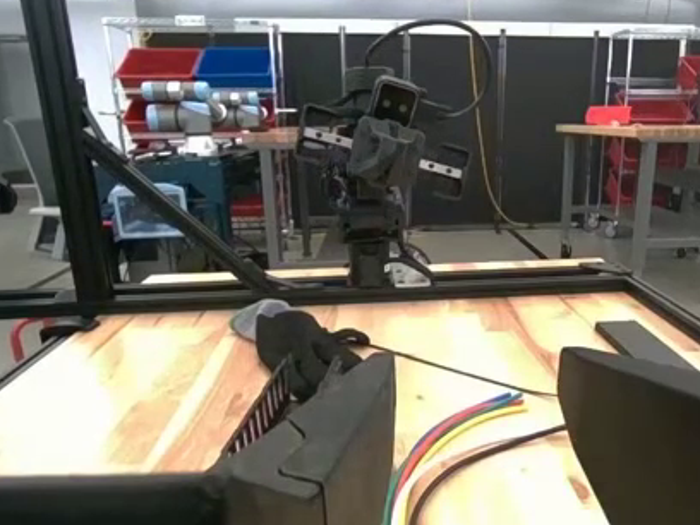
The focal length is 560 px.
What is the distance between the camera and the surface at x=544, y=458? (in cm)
About 39.7 cm.
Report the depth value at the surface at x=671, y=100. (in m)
It's roughly 3.955 m from the lens.
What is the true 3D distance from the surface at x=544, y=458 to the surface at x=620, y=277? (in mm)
Roughly 464 mm.
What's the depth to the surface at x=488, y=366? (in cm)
55.3 cm, roughly.
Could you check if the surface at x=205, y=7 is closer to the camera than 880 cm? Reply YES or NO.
YES
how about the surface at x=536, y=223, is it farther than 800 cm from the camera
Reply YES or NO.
NO
